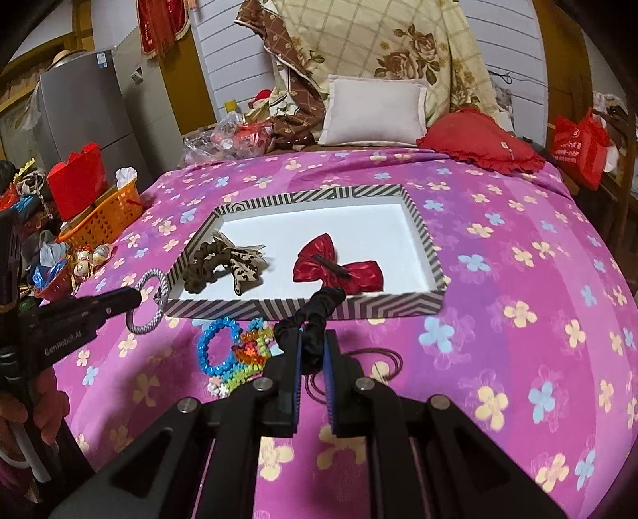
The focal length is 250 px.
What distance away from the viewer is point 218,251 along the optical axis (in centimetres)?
31.9

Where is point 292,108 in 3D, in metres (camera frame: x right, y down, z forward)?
(-0.063, -0.681, 0.847)

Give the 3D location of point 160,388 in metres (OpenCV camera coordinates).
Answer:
(-0.158, 0.123, 0.205)

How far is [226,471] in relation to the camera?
42mm

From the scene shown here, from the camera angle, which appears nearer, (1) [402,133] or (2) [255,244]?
(2) [255,244]

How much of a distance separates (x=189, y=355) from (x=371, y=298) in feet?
0.651

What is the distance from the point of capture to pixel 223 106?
3.541 ft

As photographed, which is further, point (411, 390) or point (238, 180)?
point (238, 180)

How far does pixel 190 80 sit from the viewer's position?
37.98 inches

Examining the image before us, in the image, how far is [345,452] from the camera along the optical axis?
14.4cm

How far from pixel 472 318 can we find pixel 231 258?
293 mm

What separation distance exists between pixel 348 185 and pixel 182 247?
13.51 inches

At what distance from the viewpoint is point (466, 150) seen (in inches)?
19.25

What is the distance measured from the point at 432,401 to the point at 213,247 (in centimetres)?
31.3

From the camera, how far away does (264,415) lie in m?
0.068

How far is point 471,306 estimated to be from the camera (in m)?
0.210

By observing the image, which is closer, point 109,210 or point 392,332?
point 392,332

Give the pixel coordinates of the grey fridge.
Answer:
(80,116)

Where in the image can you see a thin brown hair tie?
(371, 359)
